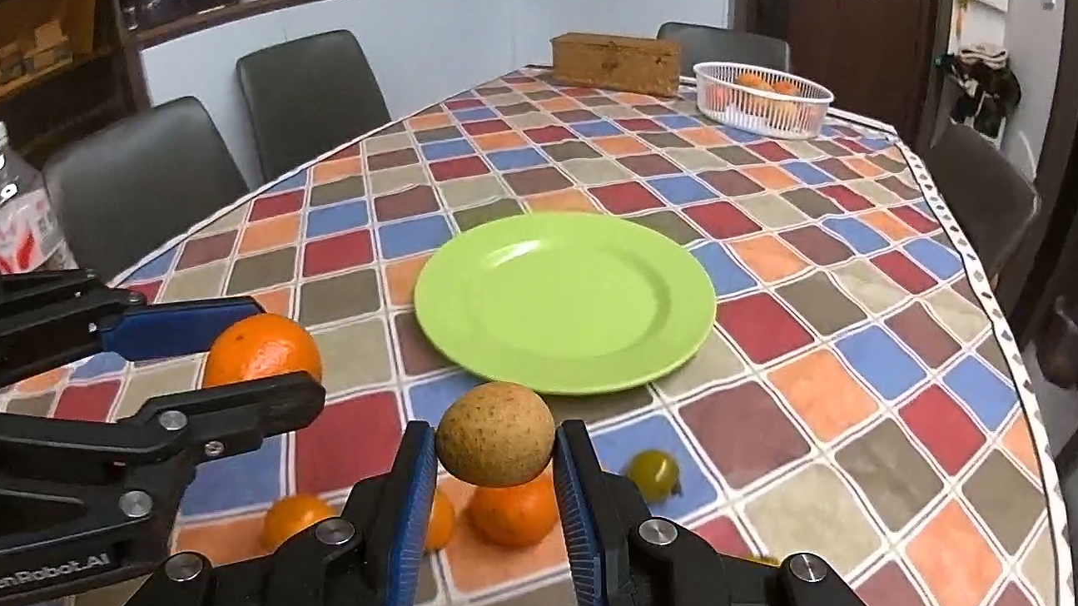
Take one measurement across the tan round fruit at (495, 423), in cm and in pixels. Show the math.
Physical span ~ 2.4 cm
Edge pixels: (495, 383), (495, 486)
Span in the image = 486 - 383 = 103 px
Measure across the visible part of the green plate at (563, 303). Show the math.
Physical span ~ 21.4 cm
Edge pixels: (414, 292), (714, 313)
Span in the image = sqrt((714 - 414)**2 + (313 - 292)**2) = 301 px
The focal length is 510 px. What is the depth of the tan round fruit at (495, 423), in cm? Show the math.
Distance from the camera = focal length * physical span / span in the image = 510 * 2.4 / 103 = 11.9 cm
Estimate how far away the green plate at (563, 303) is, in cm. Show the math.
Distance from the camera = focal length * physical span / span in the image = 510 * 21.4 / 301 = 36.3 cm
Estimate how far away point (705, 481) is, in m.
0.249
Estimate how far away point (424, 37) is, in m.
1.508
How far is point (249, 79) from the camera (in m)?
0.977
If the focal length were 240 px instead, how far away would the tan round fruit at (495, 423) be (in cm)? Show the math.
Distance from the camera = focal length * physical span / span in the image = 240 * 2.4 / 103 = 5.6 cm
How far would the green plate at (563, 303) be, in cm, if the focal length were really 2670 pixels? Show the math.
Distance from the camera = focal length * physical span / span in the image = 2670 * 21.4 / 301 = 189.8 cm
